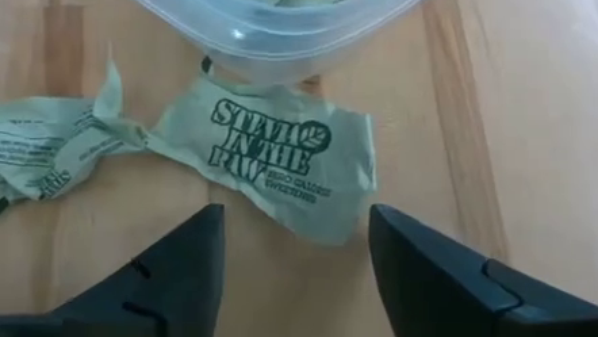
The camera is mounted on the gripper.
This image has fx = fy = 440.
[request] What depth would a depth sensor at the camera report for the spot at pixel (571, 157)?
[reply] Around 12.7 cm.
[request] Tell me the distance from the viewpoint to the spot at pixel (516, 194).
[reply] Around 12.3 cm.
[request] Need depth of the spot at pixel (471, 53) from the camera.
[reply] Around 13.0 cm.
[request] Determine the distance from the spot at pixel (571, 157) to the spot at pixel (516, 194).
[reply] Around 2.0 cm.
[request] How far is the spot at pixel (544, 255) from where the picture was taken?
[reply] Around 12.0 cm.
